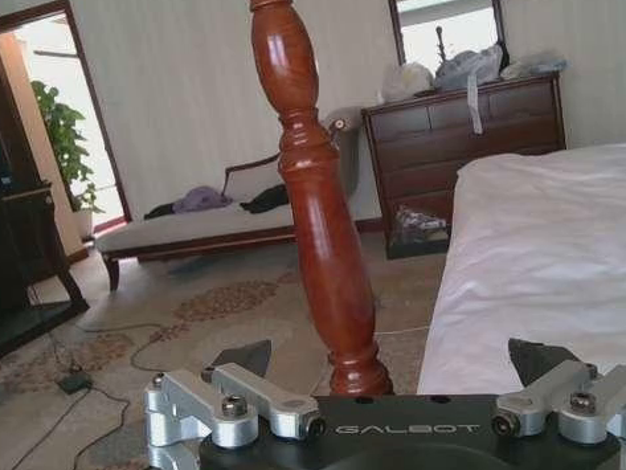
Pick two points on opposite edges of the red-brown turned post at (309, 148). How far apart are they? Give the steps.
Physical span ≈ 6.8 cm
Opposite edges: (281, 155), (330, 143)
Apparent span = √((330 - 281)² + (155 - 143)²) = 50 px
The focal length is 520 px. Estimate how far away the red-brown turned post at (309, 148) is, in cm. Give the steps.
Distance from the camera = focal length × physical span / apparent span = 520 × 6.8 / 50 = 70.7 cm
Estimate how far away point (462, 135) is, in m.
3.136
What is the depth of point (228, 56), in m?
3.767
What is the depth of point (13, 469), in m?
1.607
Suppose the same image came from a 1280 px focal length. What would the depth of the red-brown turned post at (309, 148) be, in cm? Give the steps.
Distance from the camera = focal length × physical span / apparent span = 1280 × 6.8 / 50 = 174.1 cm
